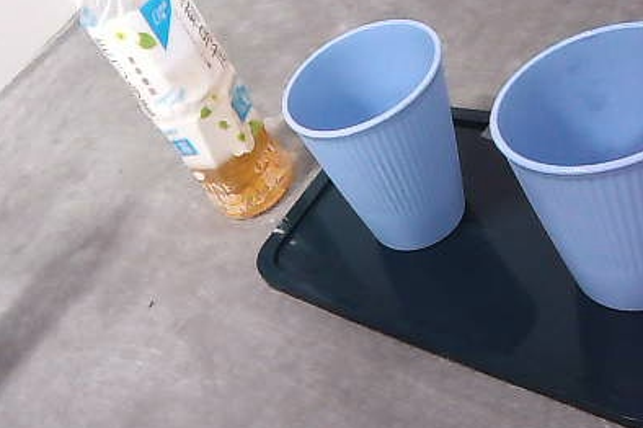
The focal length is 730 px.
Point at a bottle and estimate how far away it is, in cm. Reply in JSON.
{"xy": [141, 17], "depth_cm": 39.4}
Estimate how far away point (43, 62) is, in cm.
87.6
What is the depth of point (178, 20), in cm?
41.0
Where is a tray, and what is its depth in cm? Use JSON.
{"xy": [490, 301], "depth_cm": 38.1}
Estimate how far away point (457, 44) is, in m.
0.523
